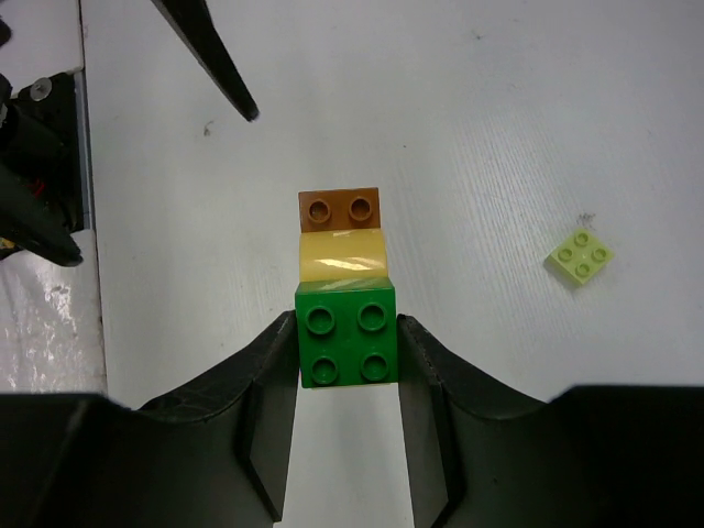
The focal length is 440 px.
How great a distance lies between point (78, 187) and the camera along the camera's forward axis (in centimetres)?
44.9

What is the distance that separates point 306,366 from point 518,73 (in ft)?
1.13

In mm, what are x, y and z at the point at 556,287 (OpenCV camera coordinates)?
(158, 19, 327)

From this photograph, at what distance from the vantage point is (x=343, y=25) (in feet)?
1.39

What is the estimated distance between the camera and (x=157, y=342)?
1.294 ft

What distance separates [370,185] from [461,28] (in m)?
0.17

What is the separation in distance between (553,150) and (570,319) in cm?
13.7

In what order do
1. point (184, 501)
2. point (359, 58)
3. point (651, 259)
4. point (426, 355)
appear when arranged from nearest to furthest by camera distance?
1. point (184, 501)
2. point (426, 355)
3. point (651, 259)
4. point (359, 58)

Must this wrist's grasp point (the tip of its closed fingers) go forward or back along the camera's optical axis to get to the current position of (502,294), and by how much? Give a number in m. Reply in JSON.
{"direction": "forward", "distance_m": 0.186}

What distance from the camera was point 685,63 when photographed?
0.34 metres

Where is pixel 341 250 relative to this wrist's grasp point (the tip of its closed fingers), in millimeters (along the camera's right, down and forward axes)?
(-2, -25, 9)

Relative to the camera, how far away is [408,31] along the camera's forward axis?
40.5cm

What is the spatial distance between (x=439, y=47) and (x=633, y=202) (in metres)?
0.21

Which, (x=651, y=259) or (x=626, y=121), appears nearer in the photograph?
(x=651, y=259)

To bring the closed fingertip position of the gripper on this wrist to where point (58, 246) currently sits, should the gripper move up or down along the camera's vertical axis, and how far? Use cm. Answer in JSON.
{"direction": "up", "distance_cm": 2.6}

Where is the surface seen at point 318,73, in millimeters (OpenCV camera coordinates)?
(-29, -183, 418)

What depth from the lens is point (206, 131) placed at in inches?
17.02

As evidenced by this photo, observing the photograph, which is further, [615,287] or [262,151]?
[262,151]

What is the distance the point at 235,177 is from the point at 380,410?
9.76 inches

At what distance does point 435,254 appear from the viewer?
0.35m

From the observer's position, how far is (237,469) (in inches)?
2.72

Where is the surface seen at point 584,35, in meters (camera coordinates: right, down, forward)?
(0.202, -0.193, 0.365)

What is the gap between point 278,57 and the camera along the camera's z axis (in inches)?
17.03

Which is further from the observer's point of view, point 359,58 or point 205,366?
point 359,58

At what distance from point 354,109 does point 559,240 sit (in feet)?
0.69

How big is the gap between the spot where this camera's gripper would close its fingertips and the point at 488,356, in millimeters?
214

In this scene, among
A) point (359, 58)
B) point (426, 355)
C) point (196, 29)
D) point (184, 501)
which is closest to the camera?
point (184, 501)
